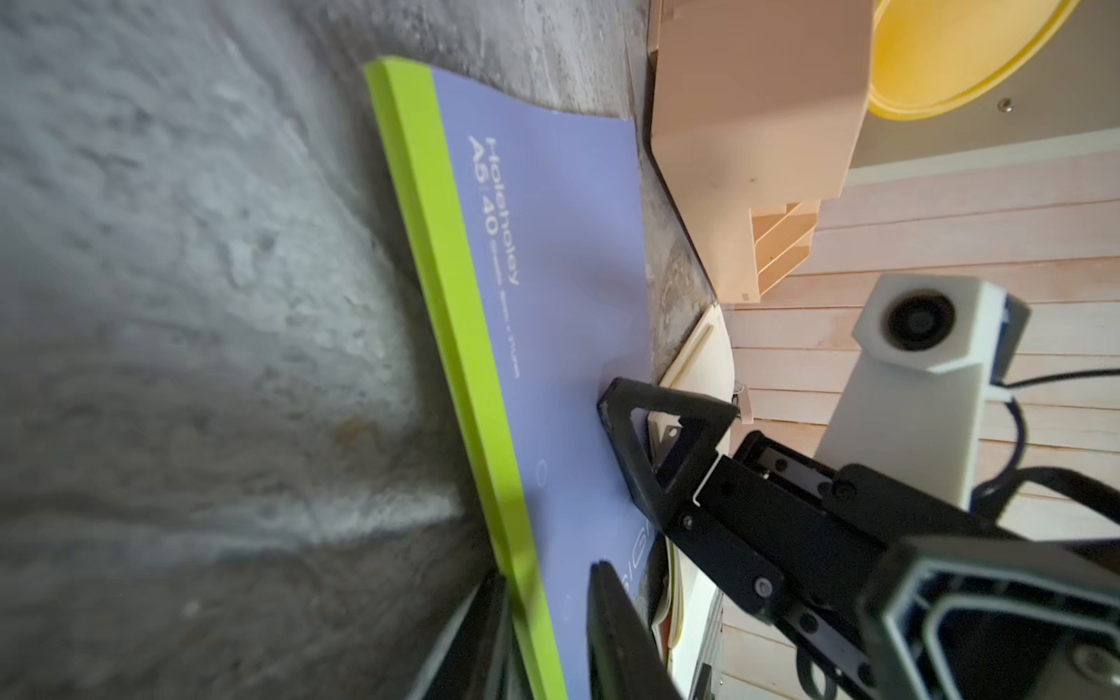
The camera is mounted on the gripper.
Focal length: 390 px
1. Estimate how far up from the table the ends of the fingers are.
The drop is 0.7 inches.
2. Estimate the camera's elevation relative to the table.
It's 2.5 inches up.
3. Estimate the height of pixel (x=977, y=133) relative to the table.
It's 7.2 inches up.
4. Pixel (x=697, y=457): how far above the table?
It's 1.4 inches up.
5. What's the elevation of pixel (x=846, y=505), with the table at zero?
It's 3.4 inches up.
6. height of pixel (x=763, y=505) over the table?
It's 2.4 inches up.
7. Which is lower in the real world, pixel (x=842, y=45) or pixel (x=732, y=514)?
It's pixel (x=732, y=514).
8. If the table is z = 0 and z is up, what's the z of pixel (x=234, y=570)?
Its height is 0.0 inches.
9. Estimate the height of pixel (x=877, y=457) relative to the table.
It's 3.9 inches up.
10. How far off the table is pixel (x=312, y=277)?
It's 0.0 inches up.
